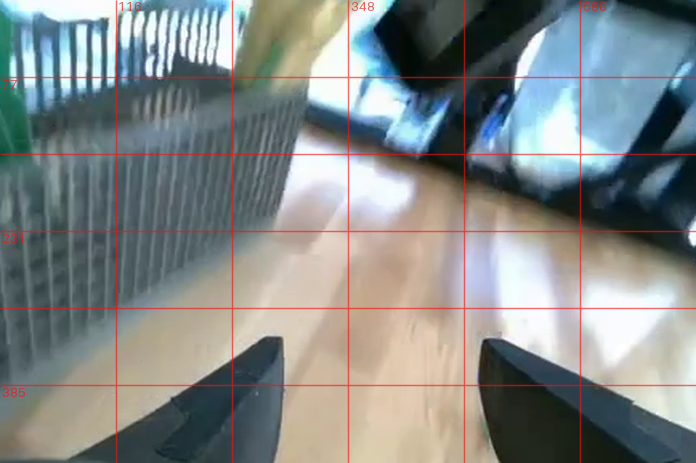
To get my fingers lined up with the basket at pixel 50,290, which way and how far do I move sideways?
left: 0.145 metres

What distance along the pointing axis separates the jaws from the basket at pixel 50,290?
about 0.136 metres

